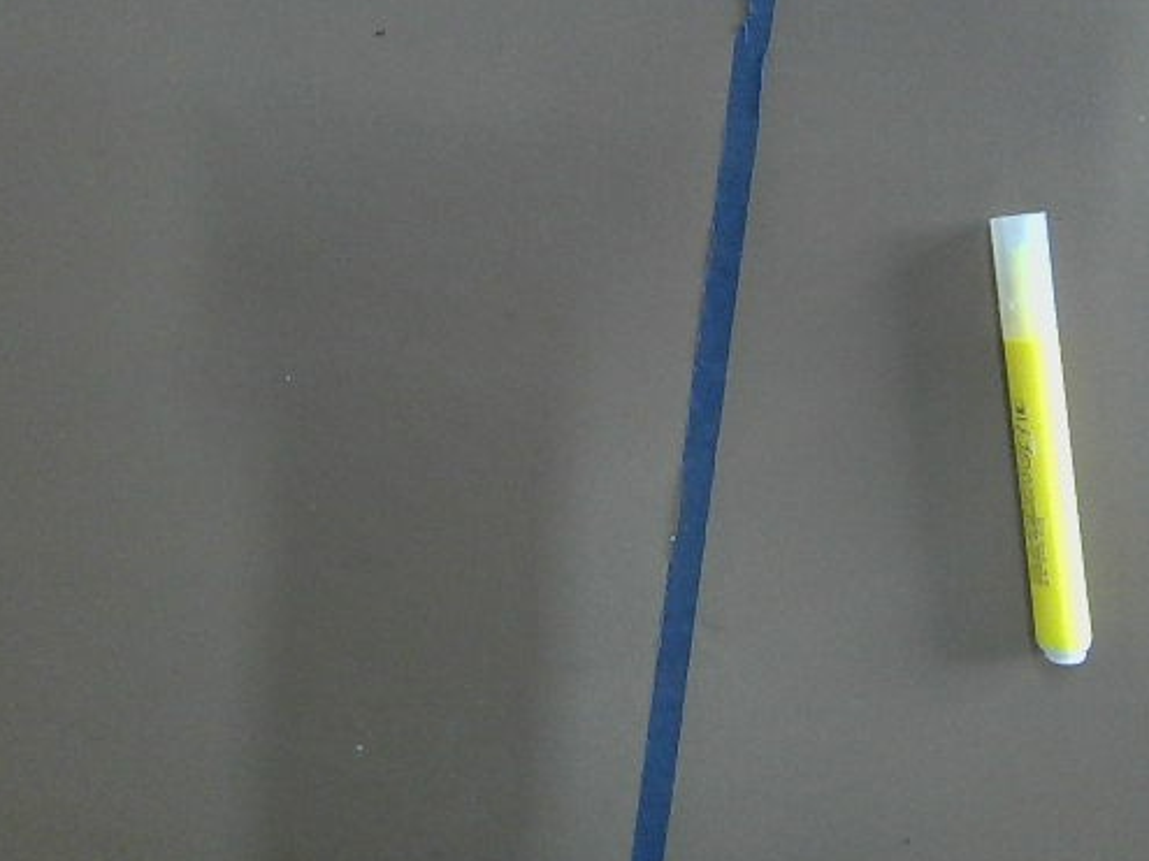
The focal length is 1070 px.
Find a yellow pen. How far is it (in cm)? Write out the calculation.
Position in the image: (1020, 237)
Opposite edges: (1017, 217), (1066, 665)
Apparent size = √((1066 - 1017)² + (665 - 217)²) = 451 px
Real size ≈ 13.4 cm
Distance = focal length · real size / apparent size = 1070 · 13.4 / 451 = 31.8 cm
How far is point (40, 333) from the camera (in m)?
0.325
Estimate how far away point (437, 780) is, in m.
0.332
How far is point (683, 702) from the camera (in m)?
0.329
